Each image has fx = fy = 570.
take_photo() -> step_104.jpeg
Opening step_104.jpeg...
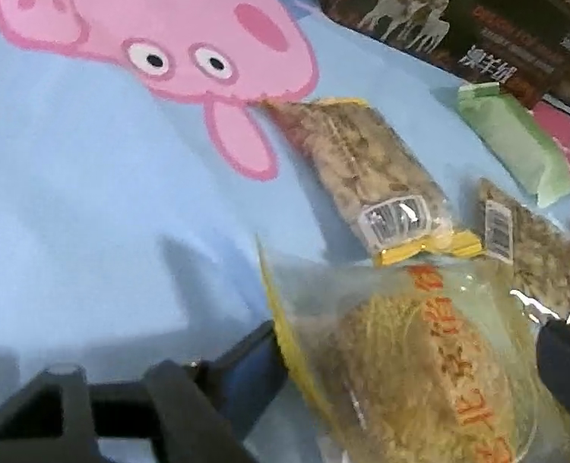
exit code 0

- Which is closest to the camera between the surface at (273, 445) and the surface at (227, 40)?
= surface at (273, 445)
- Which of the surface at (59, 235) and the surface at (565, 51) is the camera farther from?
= surface at (565, 51)
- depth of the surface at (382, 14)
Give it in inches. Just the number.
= 12.5
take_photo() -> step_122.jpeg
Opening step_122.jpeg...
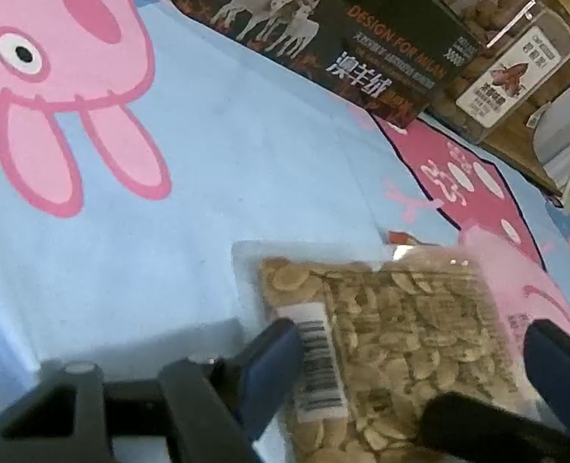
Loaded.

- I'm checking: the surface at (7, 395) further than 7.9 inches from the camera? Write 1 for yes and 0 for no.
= 0
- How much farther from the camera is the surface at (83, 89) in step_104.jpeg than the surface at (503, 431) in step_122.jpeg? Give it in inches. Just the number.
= 1.7
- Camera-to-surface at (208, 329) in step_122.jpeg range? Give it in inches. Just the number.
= 6.1
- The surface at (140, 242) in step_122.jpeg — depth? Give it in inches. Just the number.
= 6.2
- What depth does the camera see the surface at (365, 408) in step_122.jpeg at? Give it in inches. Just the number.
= 6.0
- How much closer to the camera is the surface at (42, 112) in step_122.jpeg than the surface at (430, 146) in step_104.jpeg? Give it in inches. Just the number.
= 4.8
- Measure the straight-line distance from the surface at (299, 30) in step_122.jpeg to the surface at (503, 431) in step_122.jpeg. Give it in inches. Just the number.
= 9.1
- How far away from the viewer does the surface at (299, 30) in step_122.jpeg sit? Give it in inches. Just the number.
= 11.6
